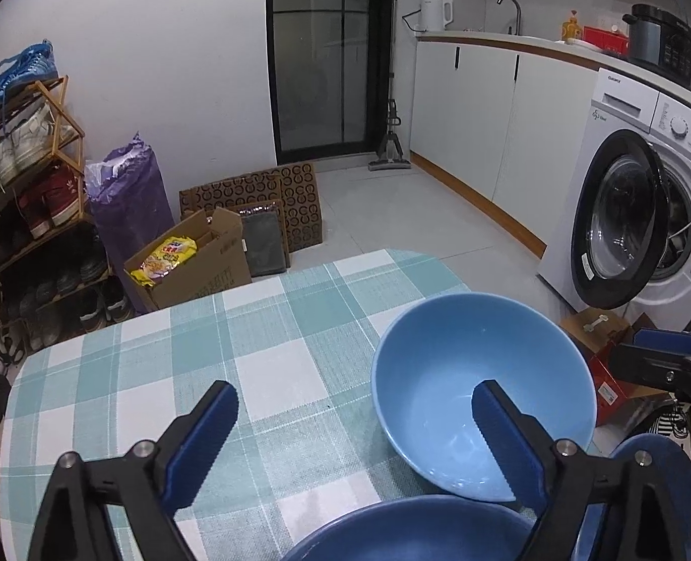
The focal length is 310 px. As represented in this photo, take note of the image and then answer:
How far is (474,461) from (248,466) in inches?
7.43

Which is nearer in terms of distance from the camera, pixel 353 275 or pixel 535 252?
pixel 353 275

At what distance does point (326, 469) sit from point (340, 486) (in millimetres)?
19

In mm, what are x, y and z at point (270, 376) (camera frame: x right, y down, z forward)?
(-73, 92, 283)

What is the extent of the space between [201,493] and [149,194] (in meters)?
0.806

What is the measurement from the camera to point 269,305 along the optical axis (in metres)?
0.354

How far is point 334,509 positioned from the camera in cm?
18.9

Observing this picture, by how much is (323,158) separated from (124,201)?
1330 mm

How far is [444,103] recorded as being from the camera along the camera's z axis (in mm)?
1414

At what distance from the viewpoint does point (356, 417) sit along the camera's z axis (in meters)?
0.251

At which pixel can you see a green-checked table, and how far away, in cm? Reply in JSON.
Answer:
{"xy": [157, 365], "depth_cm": 28.7}

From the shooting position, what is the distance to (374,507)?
0.125m

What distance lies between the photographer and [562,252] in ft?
2.951

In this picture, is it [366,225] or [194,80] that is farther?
[366,225]

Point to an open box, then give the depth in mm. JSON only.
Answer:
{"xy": [192, 264], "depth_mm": 692}

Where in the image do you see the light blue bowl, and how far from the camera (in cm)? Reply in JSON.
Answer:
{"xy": [435, 381], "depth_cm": 26.0}

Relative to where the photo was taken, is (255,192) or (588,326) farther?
(255,192)

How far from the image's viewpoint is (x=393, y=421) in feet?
0.652

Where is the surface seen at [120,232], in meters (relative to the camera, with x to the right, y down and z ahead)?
(-0.591, -0.132, 0.648)

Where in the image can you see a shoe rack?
(24, 177)

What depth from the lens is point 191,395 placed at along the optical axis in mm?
263

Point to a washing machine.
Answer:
[626,224]
